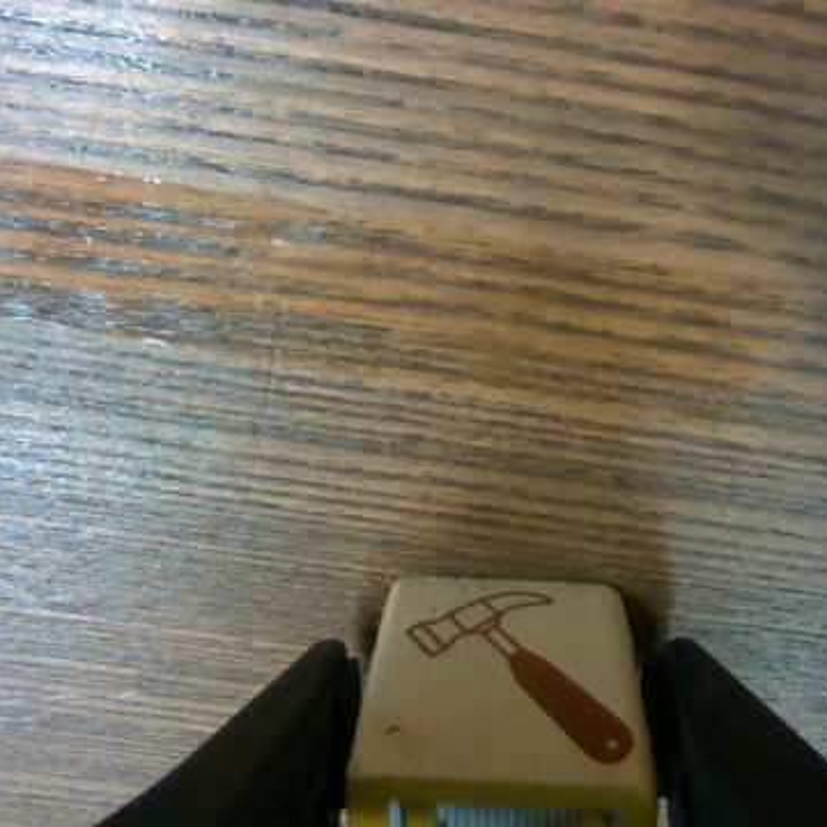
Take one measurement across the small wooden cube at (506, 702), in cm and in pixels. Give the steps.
True span ≈ 2.9 cm
Endpoints: (364, 702), (639, 702)
Span in pixels = 639 - 364 = 275 px
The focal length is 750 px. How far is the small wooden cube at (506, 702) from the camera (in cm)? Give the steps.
Depth = focal length · true span / span in pixels = 750 · 2.9 / 275 = 7.9 cm
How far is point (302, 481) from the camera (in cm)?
9.1
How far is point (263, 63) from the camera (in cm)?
7.1
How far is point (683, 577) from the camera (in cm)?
9.5
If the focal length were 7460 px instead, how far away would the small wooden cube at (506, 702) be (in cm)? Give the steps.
Depth = focal length · true span / span in pixels = 7460 · 2.9 / 275 = 78.7 cm
